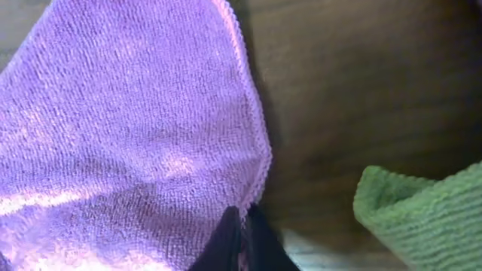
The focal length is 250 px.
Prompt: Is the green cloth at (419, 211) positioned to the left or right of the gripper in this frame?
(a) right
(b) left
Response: a

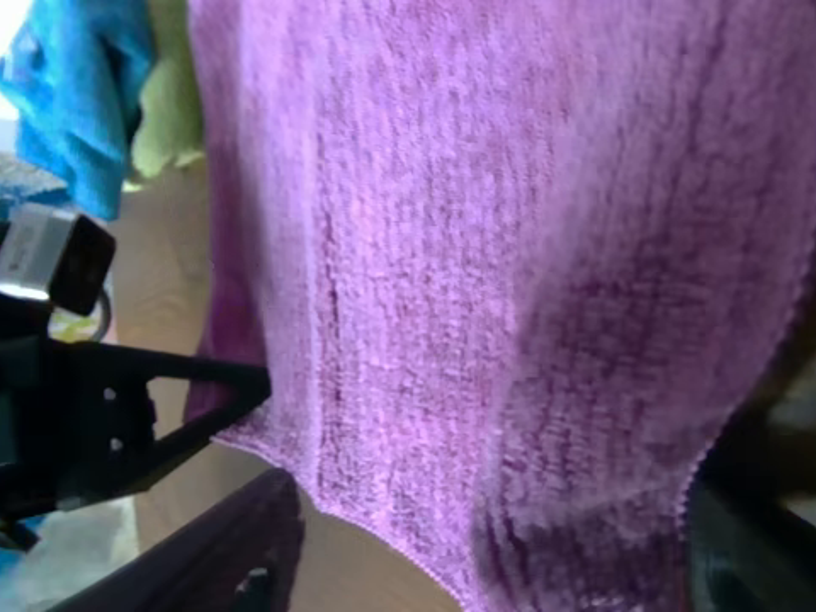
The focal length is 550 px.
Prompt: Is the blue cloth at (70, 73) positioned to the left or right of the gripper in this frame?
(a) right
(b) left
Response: b

